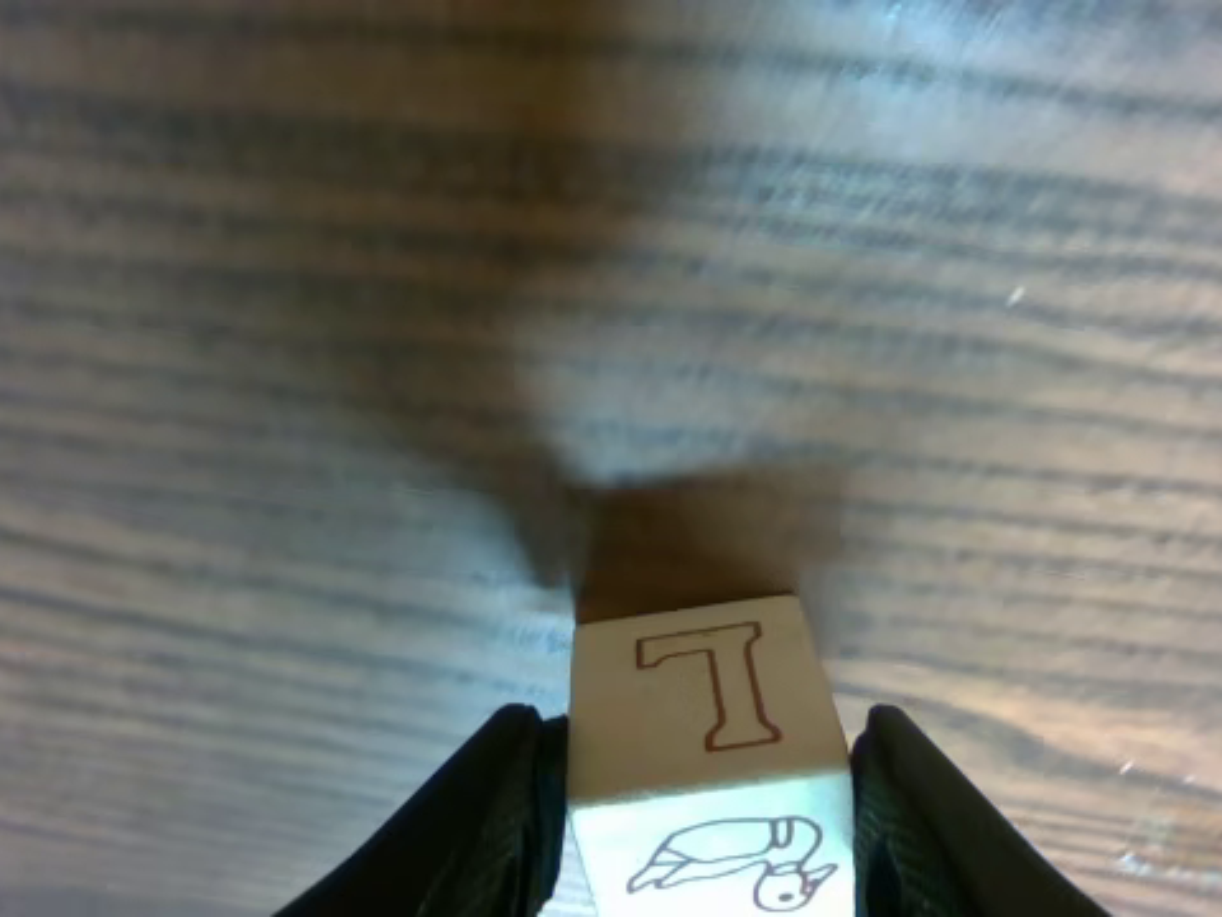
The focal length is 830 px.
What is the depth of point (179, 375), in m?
0.09
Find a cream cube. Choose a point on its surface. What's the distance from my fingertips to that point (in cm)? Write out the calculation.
Where the fingertips would meet: at (671, 753), depth: about 9.5 cm
Cream cube: at (709, 742), depth: about 8.9 cm
Forward = object depth - fingertip depth = 8.9 - 9.5 = -0.6 cm
Right of the fingertips: about 0.4 cm
Down from the fingertips: about -0.3 cm
Distance = sqrt(forward^2 + right^2 + down^2) = sqrt((-0.6)^2 + 0.4^2 + (-0.3)^2) = 0.8 cm
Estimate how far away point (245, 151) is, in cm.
8.4
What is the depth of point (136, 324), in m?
0.09
